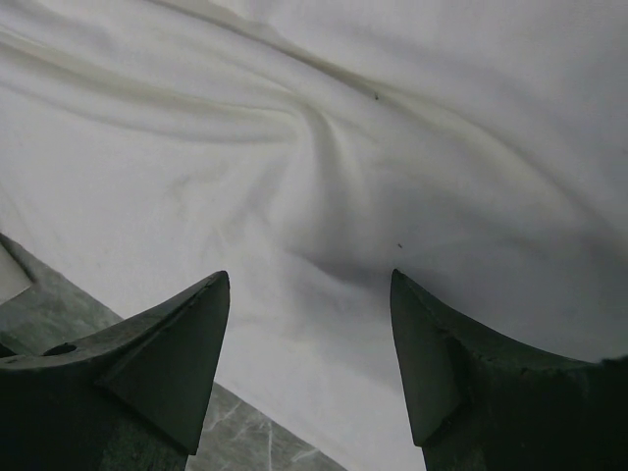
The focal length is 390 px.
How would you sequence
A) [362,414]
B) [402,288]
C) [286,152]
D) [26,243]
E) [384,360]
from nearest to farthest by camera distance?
[402,288] → [286,152] → [384,360] → [362,414] → [26,243]

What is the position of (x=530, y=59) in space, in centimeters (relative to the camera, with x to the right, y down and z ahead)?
(5.7, -4.7, 10.4)

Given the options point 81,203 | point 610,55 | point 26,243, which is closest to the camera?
point 610,55

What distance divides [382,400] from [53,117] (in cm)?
22.4

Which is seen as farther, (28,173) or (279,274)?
(28,173)

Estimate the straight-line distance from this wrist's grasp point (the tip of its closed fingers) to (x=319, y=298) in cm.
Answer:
2.6

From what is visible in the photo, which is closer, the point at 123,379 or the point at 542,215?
the point at 123,379

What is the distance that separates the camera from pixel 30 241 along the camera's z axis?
27.5 cm

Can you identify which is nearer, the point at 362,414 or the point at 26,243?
the point at 362,414

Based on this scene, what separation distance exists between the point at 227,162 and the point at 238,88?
0.03 m

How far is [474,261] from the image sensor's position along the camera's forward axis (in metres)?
0.13

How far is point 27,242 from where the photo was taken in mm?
278

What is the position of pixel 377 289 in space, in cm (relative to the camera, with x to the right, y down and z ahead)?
(2.2, 2.3, 15.7)

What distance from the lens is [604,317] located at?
0.400 ft

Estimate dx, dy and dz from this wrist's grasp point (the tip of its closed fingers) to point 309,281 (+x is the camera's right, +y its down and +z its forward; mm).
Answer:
(0, 2, 21)

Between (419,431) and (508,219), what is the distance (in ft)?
0.23

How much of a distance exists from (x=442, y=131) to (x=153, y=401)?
0.11m

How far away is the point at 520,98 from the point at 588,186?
31 mm

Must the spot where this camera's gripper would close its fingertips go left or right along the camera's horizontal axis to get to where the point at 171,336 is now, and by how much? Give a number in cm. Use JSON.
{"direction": "left", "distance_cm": 3.1}

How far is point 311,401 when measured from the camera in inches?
8.14

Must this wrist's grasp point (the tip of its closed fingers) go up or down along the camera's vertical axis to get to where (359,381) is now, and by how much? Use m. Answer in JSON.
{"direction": "down", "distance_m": 0.052}

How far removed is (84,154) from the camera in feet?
0.67

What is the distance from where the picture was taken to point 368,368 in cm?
17.8

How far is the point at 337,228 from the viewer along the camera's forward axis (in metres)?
0.15

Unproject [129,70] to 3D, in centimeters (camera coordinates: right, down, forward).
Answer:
(-8.5, -7.2, 16.8)

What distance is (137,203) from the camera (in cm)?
20.2

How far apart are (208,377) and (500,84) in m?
0.12
